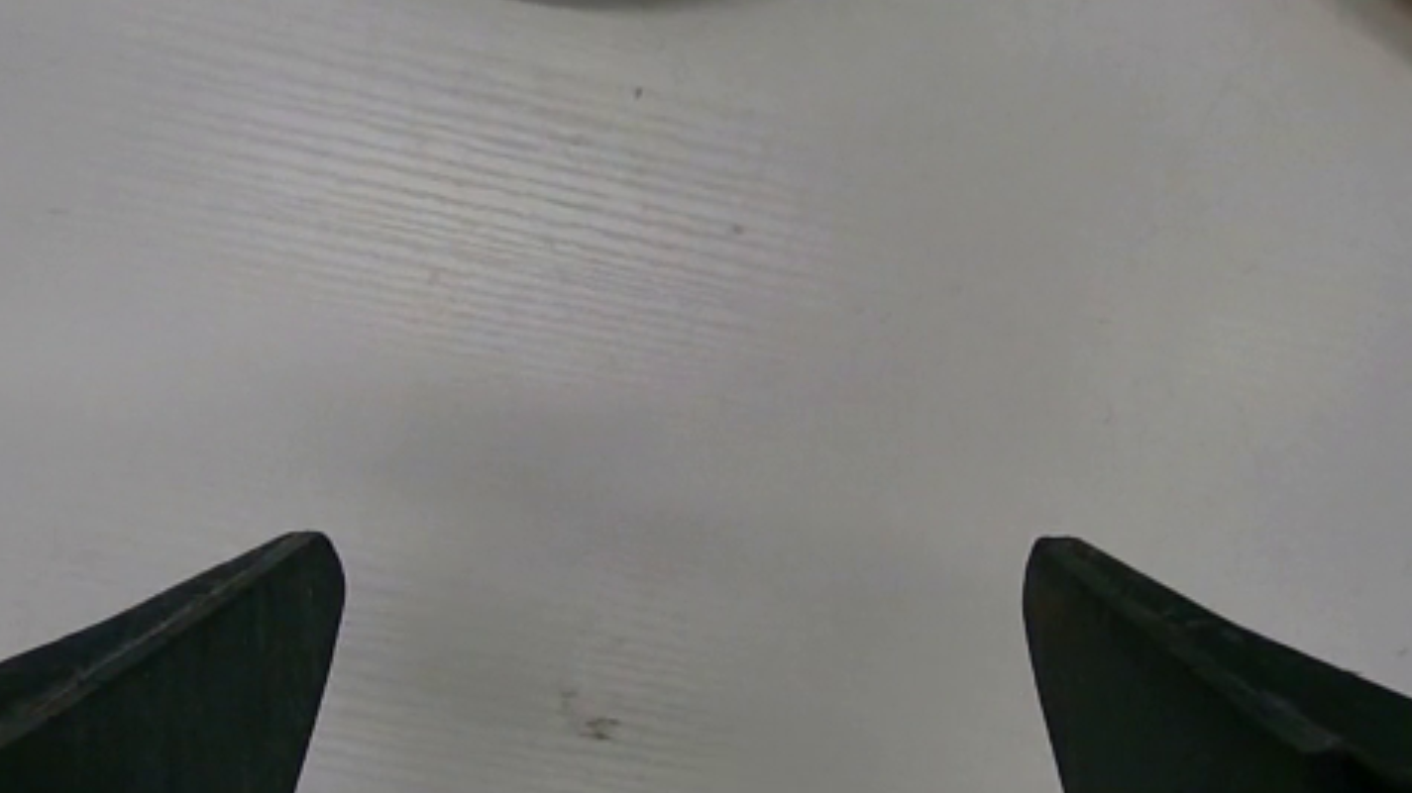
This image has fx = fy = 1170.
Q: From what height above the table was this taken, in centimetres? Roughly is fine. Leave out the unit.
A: 29
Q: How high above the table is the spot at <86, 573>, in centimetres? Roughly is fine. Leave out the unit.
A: 0
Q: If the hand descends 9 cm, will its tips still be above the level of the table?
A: yes
